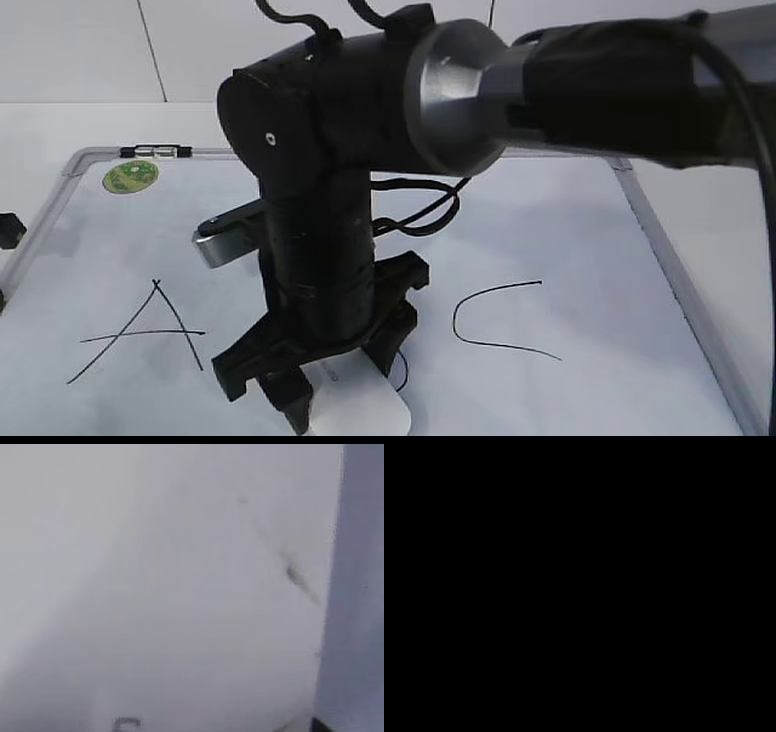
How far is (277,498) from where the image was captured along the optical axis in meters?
0.09

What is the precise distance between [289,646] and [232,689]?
0.036 ft

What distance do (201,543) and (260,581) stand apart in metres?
0.01

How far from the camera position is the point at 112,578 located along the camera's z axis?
0.09 m

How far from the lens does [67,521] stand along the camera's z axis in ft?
0.29

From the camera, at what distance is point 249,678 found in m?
0.10

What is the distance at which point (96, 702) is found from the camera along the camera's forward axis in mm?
95

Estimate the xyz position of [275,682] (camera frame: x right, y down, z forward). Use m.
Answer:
(0.013, 0.015, 0.097)

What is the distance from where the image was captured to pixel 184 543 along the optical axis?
0.295ft

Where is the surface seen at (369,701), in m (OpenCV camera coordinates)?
(0.039, 0.025, 0.141)

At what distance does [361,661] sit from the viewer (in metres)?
0.14

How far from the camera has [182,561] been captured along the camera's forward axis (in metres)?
0.09

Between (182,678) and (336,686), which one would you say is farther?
(336,686)

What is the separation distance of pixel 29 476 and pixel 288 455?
0.117ft

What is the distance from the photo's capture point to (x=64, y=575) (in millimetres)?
90

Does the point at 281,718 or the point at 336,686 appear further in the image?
the point at 336,686

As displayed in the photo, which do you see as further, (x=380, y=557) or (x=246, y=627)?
(x=380, y=557)

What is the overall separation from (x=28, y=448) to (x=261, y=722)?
0.05m

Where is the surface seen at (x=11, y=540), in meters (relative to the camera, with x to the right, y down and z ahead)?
(-0.026, -0.007, 0.088)

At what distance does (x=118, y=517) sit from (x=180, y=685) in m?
0.03
